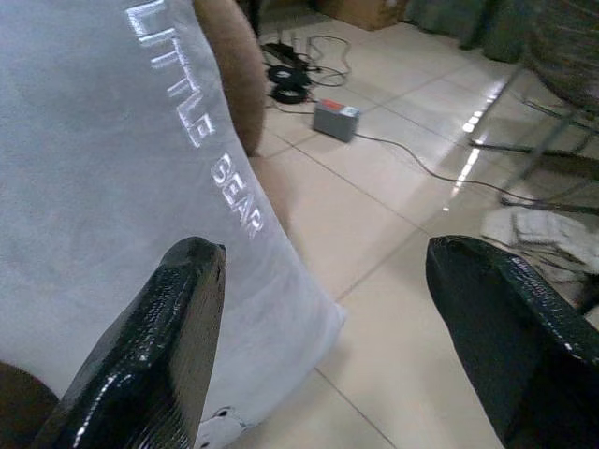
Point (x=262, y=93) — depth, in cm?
62.4
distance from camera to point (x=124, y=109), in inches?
9.5
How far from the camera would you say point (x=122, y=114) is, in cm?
24.2
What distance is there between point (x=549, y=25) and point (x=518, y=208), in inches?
19.8
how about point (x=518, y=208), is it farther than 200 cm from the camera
no
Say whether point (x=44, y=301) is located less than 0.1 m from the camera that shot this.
no
